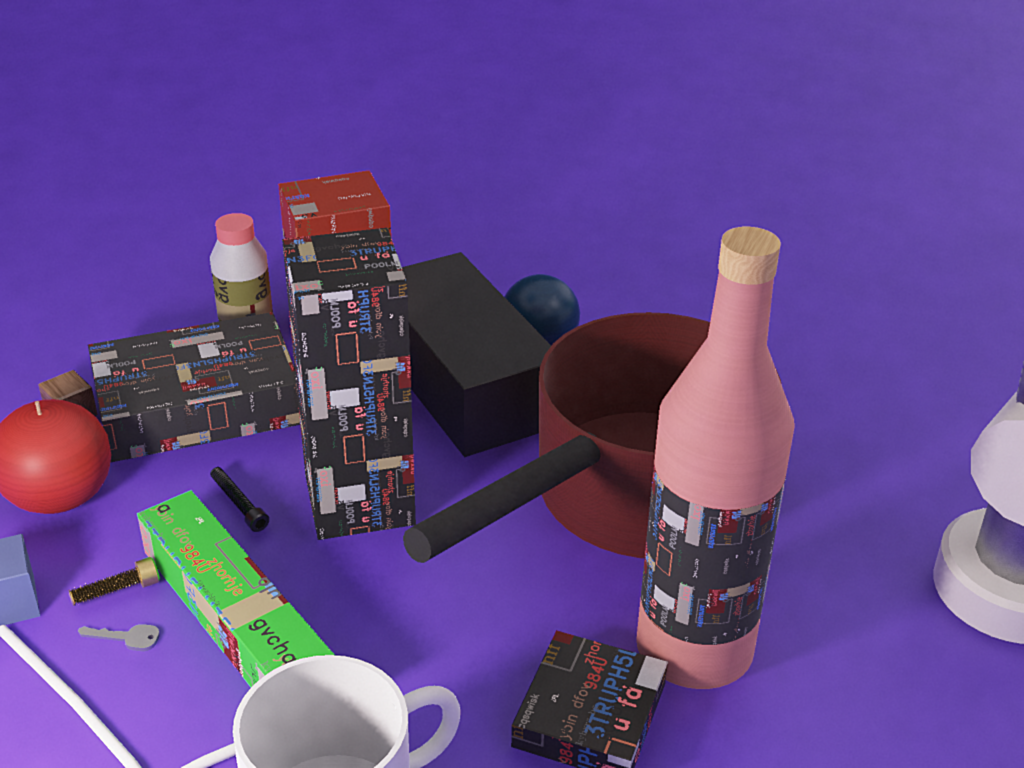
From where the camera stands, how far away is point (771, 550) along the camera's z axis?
80.5 cm

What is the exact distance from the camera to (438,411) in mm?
1048

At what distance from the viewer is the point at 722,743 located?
81.3cm

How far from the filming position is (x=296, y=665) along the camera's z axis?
745 millimetres

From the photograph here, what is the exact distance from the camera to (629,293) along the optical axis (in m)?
1.214

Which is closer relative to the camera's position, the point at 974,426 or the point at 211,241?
the point at 974,426

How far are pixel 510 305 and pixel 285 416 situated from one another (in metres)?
0.197

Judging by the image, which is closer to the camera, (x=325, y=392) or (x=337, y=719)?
(x=337, y=719)

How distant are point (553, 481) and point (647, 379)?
215 millimetres

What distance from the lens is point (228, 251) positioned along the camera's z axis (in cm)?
109.6

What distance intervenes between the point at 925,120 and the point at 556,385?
0.728 metres

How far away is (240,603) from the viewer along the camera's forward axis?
2.781 feet

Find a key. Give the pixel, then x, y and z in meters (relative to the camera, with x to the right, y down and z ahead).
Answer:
(130,637), at (-0.245, 0.163, 0.869)

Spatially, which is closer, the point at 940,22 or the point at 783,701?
the point at 783,701

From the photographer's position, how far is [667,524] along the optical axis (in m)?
0.784

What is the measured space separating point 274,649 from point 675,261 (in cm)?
59.8

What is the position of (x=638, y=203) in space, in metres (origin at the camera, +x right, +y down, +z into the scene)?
(0.126, -0.180, 1.348)

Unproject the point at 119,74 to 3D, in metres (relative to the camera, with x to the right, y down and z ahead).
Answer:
(-0.457, -0.361, 1.577)
